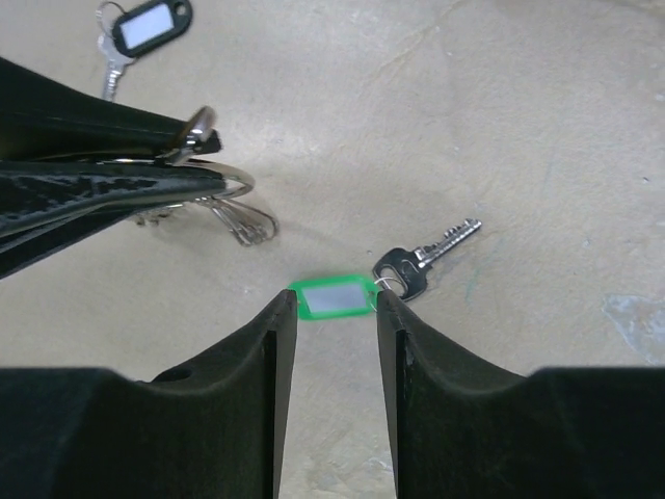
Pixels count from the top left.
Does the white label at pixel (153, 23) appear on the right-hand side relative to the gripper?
no
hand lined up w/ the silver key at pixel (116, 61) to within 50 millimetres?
no
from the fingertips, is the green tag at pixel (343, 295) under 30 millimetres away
no
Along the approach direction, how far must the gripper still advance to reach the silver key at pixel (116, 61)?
Around 14.2 centimetres to go.
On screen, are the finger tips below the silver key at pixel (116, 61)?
Yes.
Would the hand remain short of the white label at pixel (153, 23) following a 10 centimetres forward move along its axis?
yes
